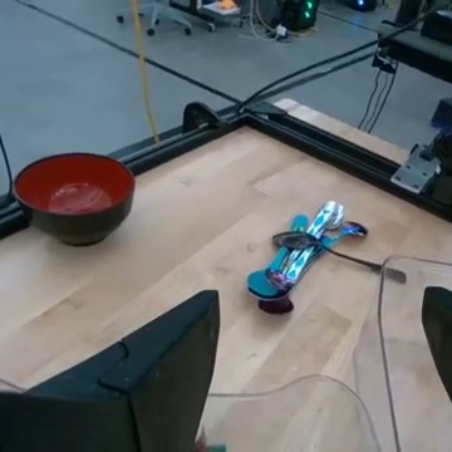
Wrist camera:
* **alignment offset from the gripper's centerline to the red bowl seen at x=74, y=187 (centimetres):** 24.1 to the left, 5.4 down
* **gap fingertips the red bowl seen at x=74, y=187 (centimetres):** 42.2
